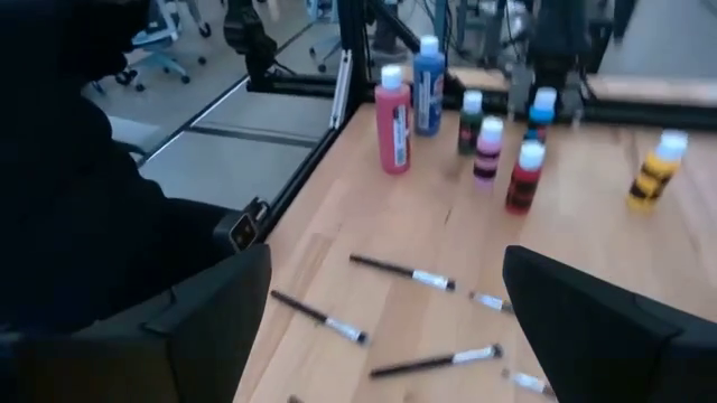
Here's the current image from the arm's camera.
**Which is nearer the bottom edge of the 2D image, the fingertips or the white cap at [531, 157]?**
the fingertips

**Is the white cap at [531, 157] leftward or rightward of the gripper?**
right

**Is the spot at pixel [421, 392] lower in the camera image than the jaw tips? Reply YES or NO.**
YES

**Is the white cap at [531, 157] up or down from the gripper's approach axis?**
down

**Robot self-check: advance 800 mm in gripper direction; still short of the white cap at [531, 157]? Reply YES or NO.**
NO

